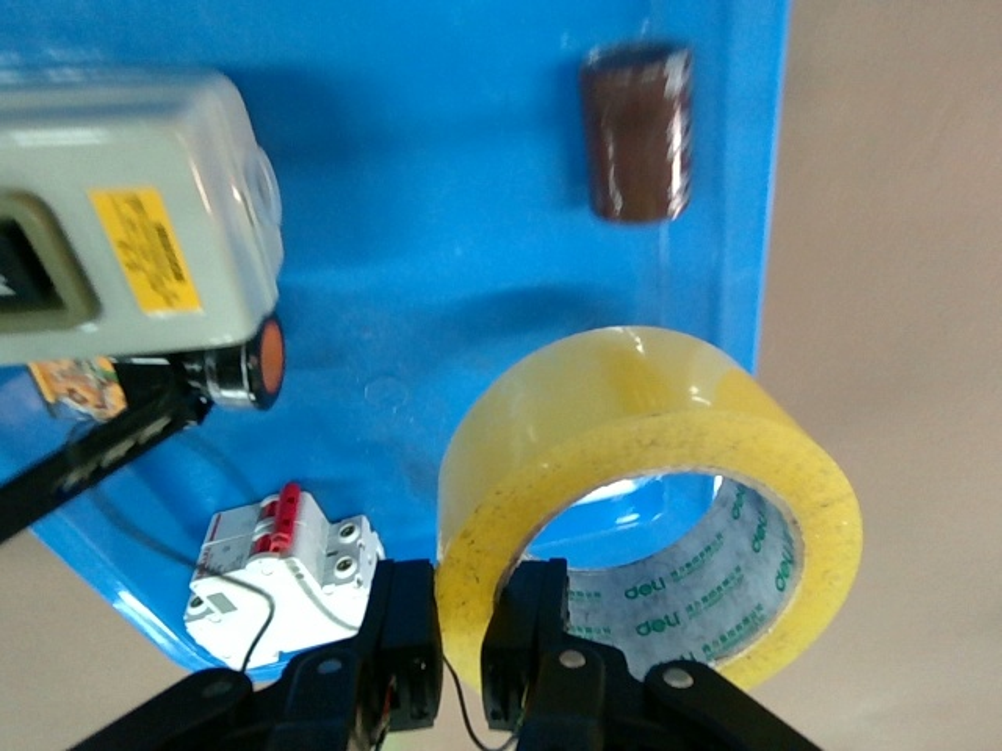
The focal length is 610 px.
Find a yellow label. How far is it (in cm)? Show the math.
Location: (133, 215)
Edges: (121, 189), (177, 311)
Size in the image = √((177 − 121)² + (311 − 189)²) = 134 px
Actual size ≈ 2.8 cm
Distance = focal length × actual size / size in the image = 610 × 2.8 / 134 = 12.7 cm
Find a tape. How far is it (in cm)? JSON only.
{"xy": [611, 406], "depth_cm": 12.2}
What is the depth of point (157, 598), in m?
0.246
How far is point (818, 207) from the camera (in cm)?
19.8
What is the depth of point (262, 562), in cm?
22.4
